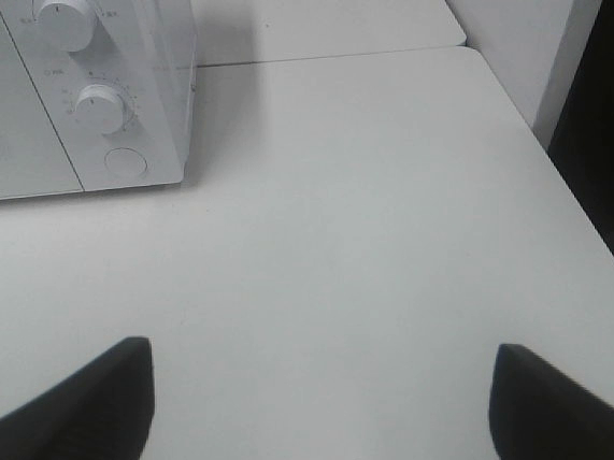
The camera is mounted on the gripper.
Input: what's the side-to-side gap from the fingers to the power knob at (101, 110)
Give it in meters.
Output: left 0.171 m
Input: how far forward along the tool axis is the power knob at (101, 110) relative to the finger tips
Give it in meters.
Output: 0.338 m
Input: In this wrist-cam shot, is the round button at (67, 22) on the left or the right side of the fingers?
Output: left
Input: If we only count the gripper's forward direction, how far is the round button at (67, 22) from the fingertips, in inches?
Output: 12.1 in
